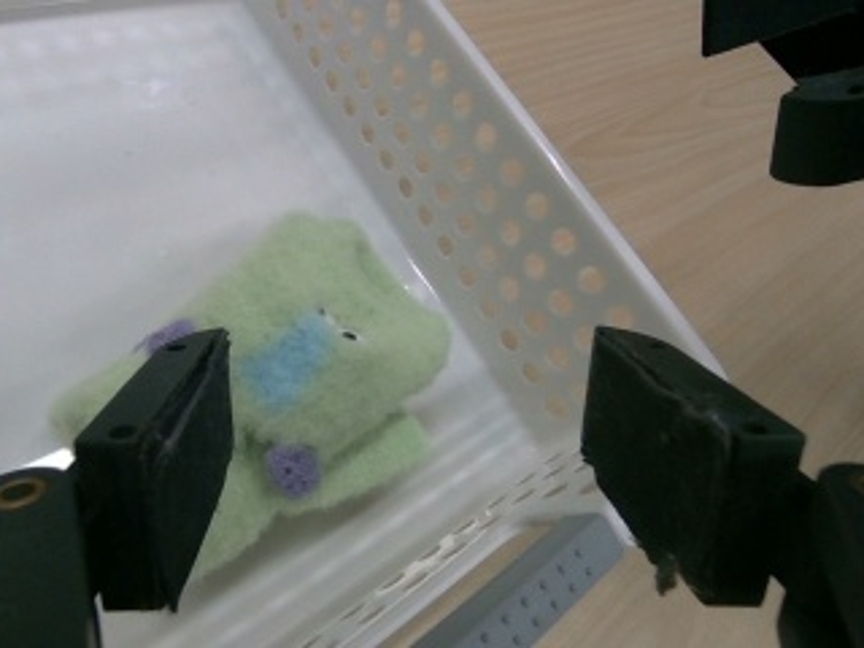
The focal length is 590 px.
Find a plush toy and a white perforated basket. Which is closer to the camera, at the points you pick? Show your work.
Plush toy: at (338, 349), depth ~ 16.6 cm
White perforated basket: at (55, 155), depth ~ 22.1 cm
Comparison: 16.6 < 22.1
Closer: plush toy
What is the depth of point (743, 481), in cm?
6.6
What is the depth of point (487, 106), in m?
0.196
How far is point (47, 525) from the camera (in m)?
0.061
